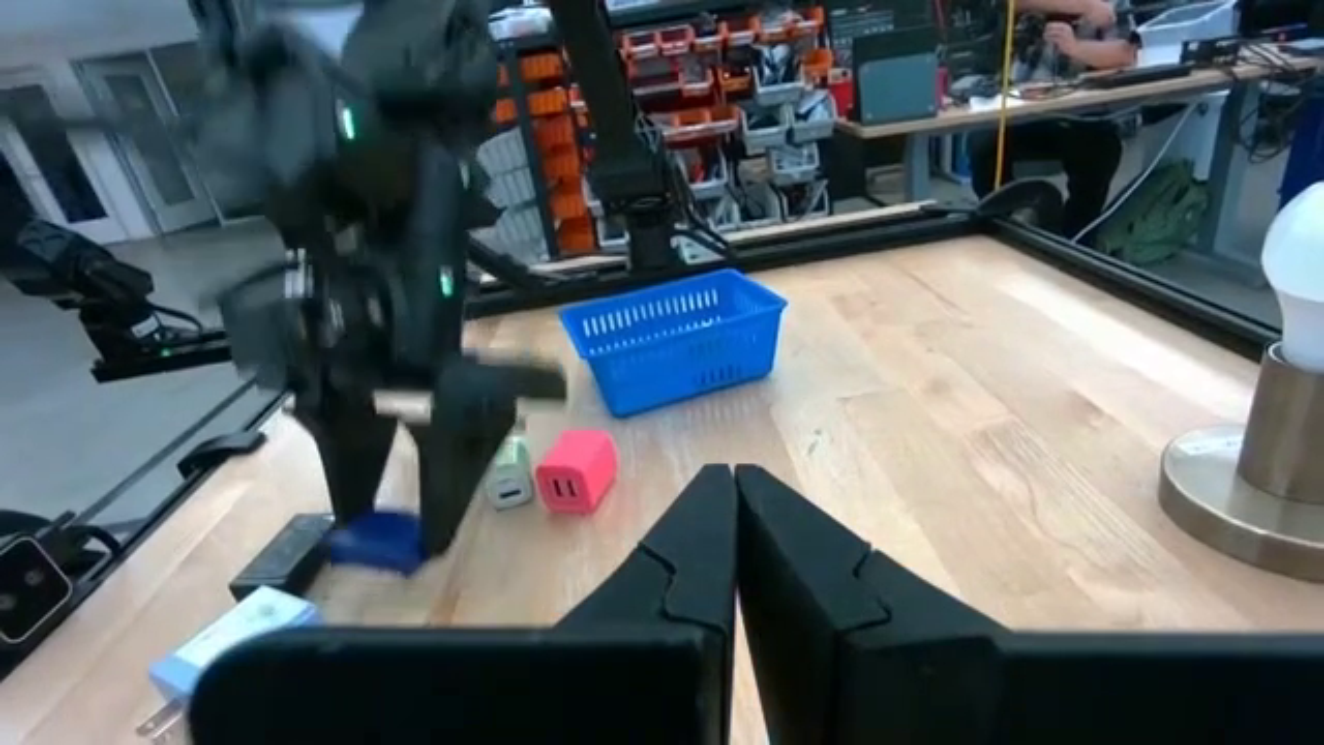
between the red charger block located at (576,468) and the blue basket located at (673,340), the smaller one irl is the red charger block.
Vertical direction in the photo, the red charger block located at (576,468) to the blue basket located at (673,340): up.
